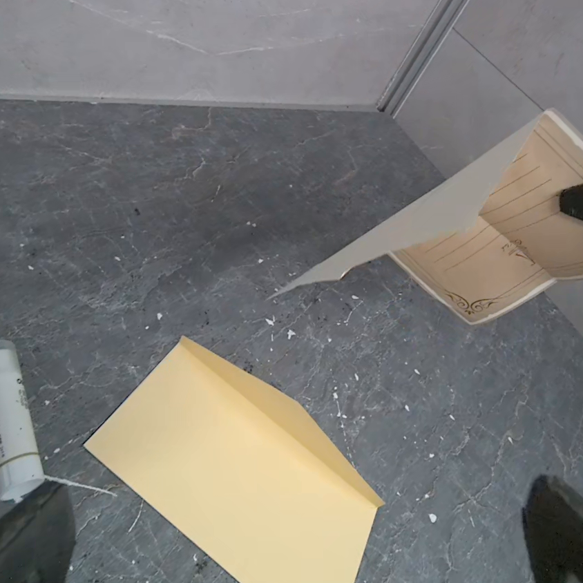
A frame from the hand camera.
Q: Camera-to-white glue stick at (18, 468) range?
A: 28.8 cm
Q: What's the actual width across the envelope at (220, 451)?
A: 13.0 cm
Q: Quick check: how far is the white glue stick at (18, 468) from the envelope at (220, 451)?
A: 14.2 cm
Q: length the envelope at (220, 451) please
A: 21.9 cm
